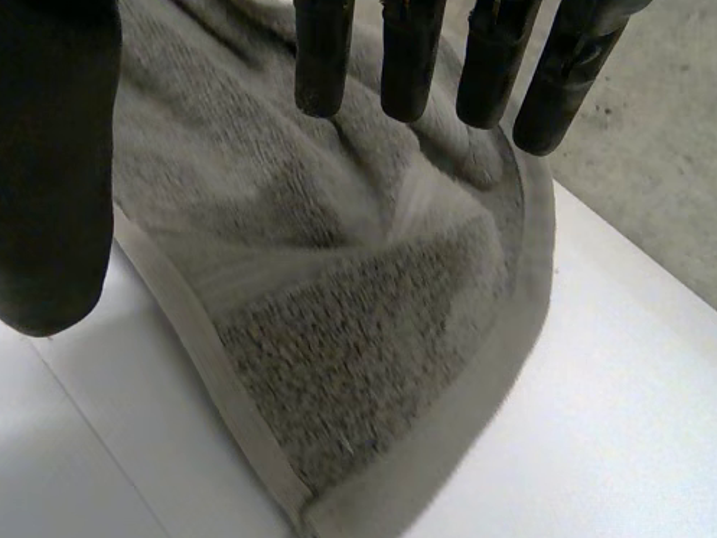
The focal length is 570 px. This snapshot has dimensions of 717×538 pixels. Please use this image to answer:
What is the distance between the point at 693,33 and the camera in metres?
0.494

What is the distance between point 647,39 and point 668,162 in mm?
108

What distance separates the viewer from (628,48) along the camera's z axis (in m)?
0.518

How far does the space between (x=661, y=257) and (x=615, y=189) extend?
7.4cm

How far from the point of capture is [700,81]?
19.62 inches

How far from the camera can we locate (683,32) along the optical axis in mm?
497

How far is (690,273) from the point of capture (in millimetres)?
532

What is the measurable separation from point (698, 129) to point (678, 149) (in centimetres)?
2.1

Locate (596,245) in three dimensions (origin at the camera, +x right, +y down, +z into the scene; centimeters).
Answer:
(19.7, -1.9, 48.7)

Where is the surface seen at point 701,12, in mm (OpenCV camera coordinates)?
(281, -211, 488)

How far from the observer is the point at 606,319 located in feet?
1.318

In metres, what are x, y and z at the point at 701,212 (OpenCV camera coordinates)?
(0.299, -0.049, 0.518)

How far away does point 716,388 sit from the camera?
1.352 feet

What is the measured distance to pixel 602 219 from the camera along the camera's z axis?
54.7cm

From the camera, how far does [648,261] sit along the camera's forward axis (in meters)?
0.525
